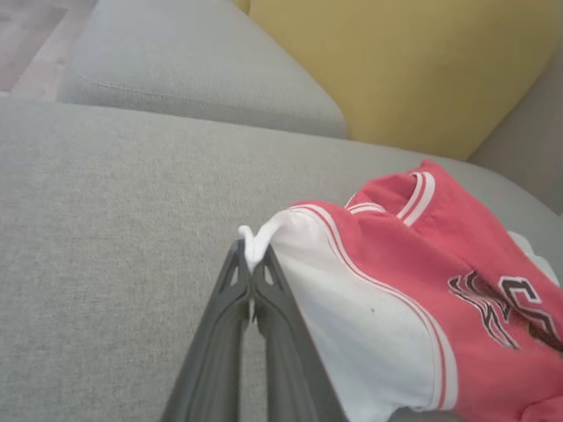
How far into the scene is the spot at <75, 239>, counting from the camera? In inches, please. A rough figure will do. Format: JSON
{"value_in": 6}

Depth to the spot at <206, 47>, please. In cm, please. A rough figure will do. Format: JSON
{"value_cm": 58}

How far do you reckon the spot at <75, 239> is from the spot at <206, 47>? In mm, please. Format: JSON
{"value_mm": 549}

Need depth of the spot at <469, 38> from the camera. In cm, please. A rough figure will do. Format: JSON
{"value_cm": 52}

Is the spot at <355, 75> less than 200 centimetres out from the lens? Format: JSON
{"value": true}

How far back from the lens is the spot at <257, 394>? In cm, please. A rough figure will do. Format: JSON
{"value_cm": 14}

